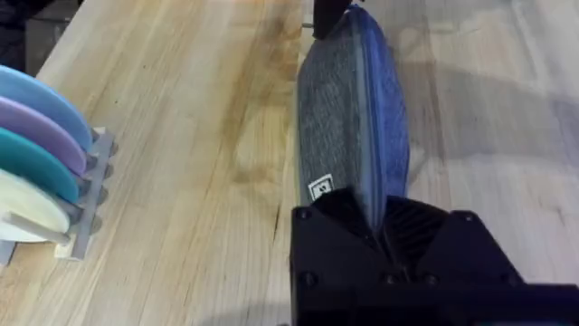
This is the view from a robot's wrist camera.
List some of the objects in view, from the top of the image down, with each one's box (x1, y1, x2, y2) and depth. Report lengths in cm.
blue plate: [0, 65, 92, 151]; 23.3 cm
purple plate: [0, 96, 87, 176]; 22.6 cm
teal plate: [0, 128, 79, 203]; 22.2 cm
cream plate: [0, 169, 70, 242]; 21.9 cm

